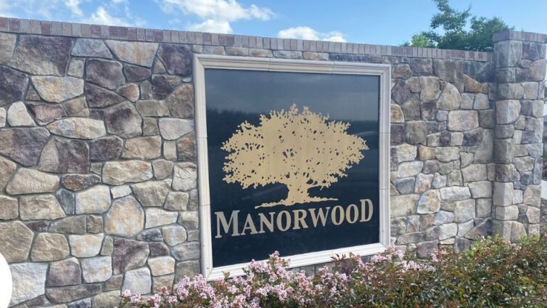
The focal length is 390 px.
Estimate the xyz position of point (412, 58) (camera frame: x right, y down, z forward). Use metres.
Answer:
(1.55, -1.07, 4.50)

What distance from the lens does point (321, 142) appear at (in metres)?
4.11

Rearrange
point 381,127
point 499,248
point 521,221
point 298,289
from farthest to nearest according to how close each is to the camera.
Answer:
point 521,221 > point 381,127 > point 499,248 > point 298,289

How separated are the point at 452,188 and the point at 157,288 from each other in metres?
3.57

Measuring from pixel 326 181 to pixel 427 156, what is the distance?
1371 mm

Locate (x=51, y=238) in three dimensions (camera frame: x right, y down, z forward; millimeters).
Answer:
(-1822, 694, 3136)

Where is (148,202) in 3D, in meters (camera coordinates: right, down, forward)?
(-1.12, 0.43, 3.44)

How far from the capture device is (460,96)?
4817mm

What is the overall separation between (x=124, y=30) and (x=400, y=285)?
2962 mm

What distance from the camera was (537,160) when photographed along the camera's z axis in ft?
17.2

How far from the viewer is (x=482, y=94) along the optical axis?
16.3 feet

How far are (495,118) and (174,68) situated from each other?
13.1ft

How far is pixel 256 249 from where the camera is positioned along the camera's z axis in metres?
3.92

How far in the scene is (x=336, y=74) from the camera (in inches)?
162

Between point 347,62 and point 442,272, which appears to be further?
point 347,62

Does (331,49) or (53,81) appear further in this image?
(331,49)

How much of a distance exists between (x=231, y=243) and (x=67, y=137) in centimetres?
175

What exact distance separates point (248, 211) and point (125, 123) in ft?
4.68

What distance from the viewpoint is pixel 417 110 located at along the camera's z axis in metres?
4.57

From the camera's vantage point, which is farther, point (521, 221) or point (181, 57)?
point (521, 221)

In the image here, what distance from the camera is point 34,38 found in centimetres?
297

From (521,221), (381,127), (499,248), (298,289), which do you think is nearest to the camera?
(298,289)

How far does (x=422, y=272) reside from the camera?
10.1 feet
